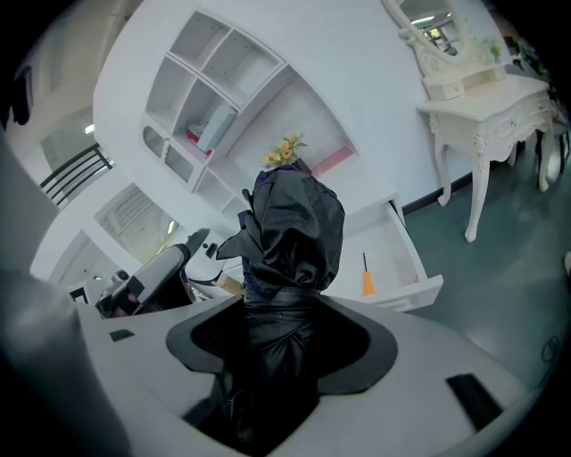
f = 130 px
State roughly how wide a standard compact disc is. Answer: about 12 centimetres
Could you figure out which of the surface at (340, 233) and the surface at (239, 133) is farther away? Answer: the surface at (239, 133)
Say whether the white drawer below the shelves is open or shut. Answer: open
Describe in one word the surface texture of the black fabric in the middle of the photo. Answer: wrinkled
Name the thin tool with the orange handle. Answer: a screwdriver
For this image, determine the depth of the umbrella at pixel (292, 223). Answer: around 0.090 metres
